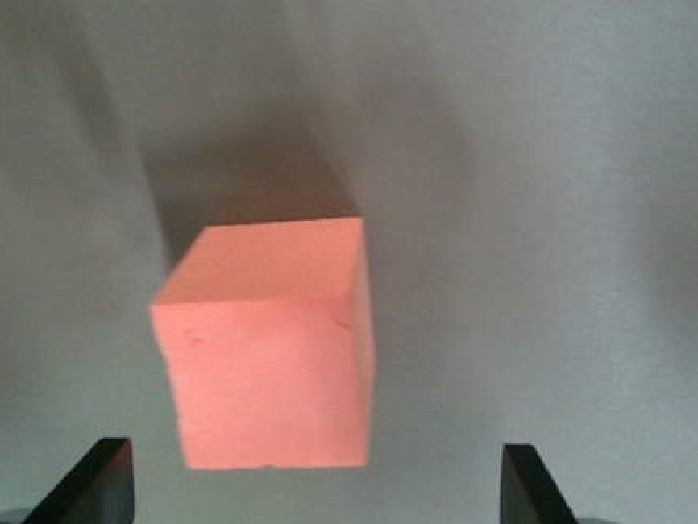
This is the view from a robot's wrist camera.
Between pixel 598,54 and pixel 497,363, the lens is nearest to pixel 598,54.
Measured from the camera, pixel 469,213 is 217 mm away.
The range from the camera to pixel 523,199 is 213 mm.
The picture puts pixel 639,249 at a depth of 215 mm.
